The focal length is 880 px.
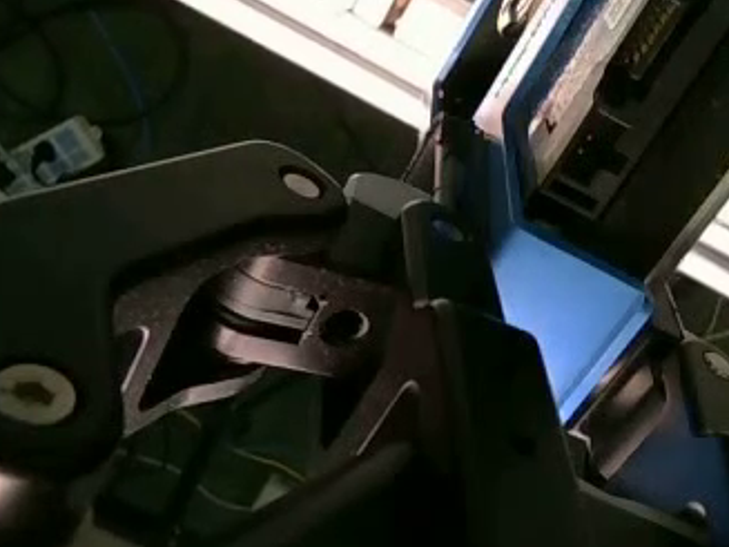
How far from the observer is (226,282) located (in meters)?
0.106

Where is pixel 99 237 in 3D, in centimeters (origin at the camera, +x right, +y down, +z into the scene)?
(-2.5, -0.3, 8.9)

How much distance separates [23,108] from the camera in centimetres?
141.1

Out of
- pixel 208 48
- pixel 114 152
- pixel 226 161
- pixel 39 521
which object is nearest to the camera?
pixel 39 521

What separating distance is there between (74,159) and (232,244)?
1.406 m

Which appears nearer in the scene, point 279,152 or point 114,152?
point 279,152

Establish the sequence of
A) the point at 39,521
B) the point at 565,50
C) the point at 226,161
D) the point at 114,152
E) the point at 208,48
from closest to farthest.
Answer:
the point at 39,521, the point at 226,161, the point at 565,50, the point at 208,48, the point at 114,152

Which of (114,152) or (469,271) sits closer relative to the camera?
(469,271)

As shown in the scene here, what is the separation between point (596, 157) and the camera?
0.125 meters

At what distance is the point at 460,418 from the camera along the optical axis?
0.269 ft

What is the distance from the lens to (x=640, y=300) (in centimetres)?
12.6

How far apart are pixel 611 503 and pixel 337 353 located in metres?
0.040

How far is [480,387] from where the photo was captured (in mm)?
87

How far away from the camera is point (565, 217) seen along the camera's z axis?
0.426 feet

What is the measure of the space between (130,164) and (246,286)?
1.380 metres

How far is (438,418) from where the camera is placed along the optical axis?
0.278 feet

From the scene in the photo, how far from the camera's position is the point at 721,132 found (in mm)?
118

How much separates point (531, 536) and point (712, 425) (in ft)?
0.149

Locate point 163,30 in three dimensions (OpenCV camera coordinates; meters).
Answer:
(-0.288, -0.354, 1.328)

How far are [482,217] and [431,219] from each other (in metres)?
0.022

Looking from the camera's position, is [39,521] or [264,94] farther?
[264,94]

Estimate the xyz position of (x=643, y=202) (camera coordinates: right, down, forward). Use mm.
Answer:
(41, -10, 125)
